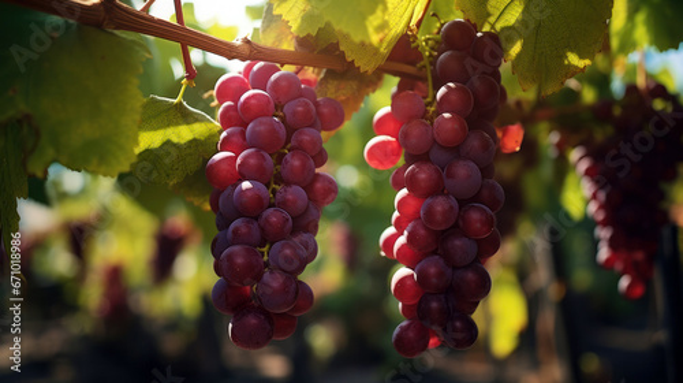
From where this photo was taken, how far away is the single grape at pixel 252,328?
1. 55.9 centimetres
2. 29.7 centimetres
2. 29.7 centimetres
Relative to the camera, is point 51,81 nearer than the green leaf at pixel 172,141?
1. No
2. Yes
2. Yes
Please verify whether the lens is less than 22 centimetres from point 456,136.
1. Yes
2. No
2. No
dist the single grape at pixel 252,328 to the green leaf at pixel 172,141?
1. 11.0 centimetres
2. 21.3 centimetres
1. 11.0 centimetres
